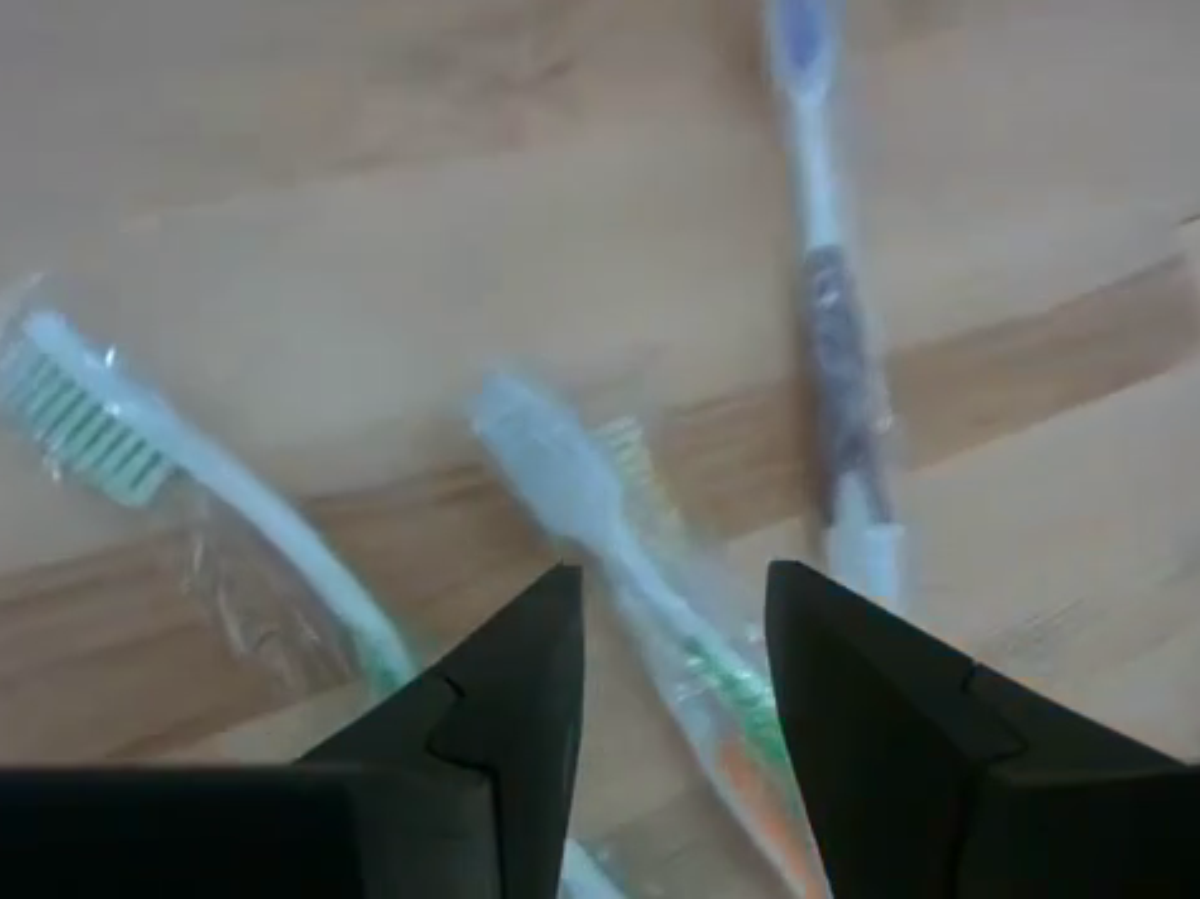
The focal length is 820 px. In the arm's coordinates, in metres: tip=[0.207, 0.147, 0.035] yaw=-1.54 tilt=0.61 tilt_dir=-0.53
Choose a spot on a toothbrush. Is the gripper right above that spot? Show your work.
Toothbrush: at (865, 518)
Going straight down, the gripper lands at: (565, 590)
Gap right in the picture ≈ 0.072 m
Gap up in the picture ≈ 0.016 m
Picture right, in the arm's axes = (cos(yaw), sin(yaw)) = (cos(-1.54), sin(-1.54)) = (0.031, -1.000)
Picture up, in the arm's axes = (-sin(yaw), cos(yaw)) = (1.000, 0.031)
Move = gap right · picture right + gap up · picture up = 0.072 · (0.031, -1.000) + 0.016 · (1.000, 0.031) = (0.018, -0.072) m
Target = tip + move = (0.207, 0.147) + (0.018, -0.072) = (0.225, 0.075) m
Distance to move = √(0.018² + (-0.072)²) = 0.074 m
Lined up (within 0.02 m)? 0.074 ≥ 0.02, so no
